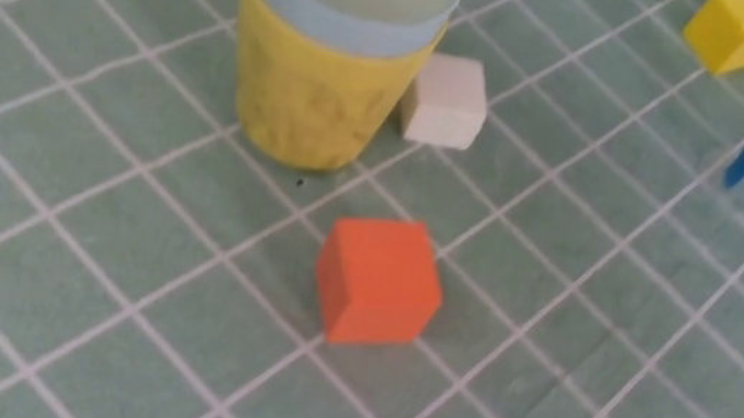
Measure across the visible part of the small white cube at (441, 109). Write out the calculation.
Real size ~ 4.1 cm
Endpoints: (435, 145), (452, 56)
Apparent size = sqrt((452 - 435)**2 + (145 - 56)**2) = 91 px
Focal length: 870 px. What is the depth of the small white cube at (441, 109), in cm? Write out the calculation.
Distance = focal length * real size / apparent size = 870 * 4.1 / 91 = 39.2 cm
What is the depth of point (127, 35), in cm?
37.1
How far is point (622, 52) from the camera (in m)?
0.498
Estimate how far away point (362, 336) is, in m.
0.332
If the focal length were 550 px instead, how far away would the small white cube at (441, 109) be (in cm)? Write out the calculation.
Distance = focal length * real size / apparent size = 550 * 4.1 / 91 = 24.8 cm
